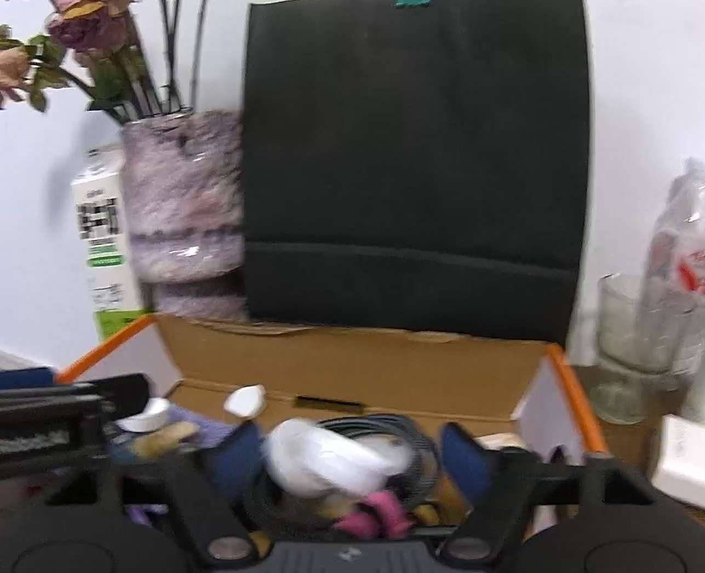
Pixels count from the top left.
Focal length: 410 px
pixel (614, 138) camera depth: 12 in.
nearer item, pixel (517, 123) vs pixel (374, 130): Pixel (517, 123).
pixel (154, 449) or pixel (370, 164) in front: Pixel (154, 449).
